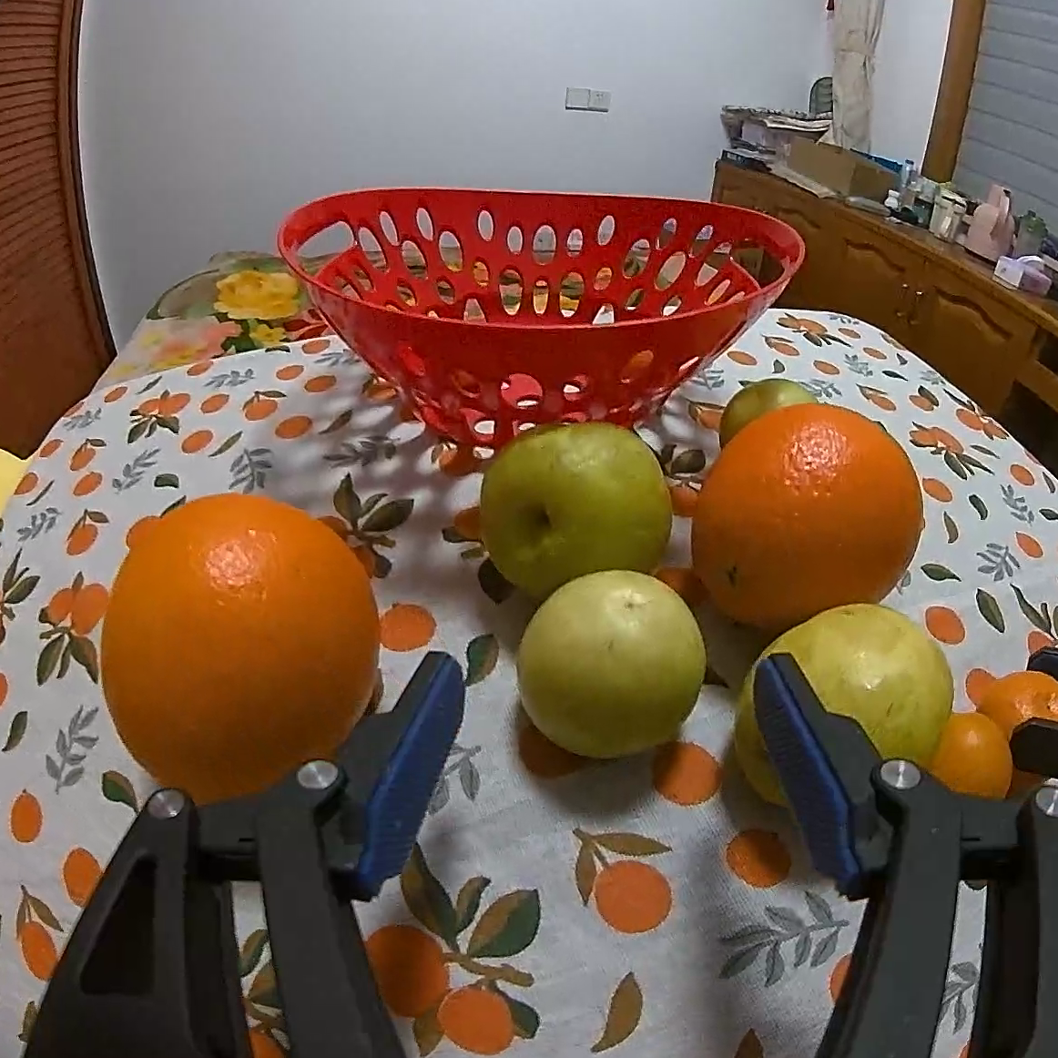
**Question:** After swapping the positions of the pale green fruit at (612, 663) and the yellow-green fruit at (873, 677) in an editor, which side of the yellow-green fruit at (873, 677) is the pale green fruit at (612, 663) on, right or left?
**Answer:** right

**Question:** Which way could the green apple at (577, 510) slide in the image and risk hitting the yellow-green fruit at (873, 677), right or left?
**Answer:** right

